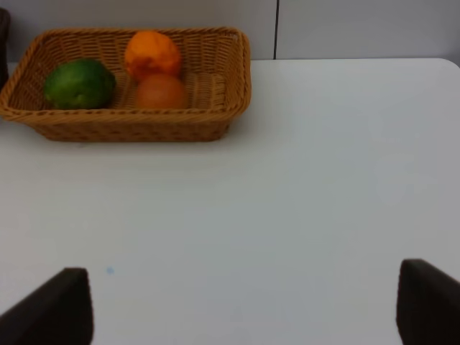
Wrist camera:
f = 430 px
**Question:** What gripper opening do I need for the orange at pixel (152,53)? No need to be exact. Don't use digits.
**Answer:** Seven centimetres.

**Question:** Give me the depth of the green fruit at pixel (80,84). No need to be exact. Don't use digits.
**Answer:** Fifty-four centimetres.

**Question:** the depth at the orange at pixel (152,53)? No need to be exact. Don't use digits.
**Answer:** Fifty-six centimetres.

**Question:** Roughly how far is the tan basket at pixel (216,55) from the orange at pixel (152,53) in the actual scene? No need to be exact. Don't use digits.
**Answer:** Eleven centimetres.

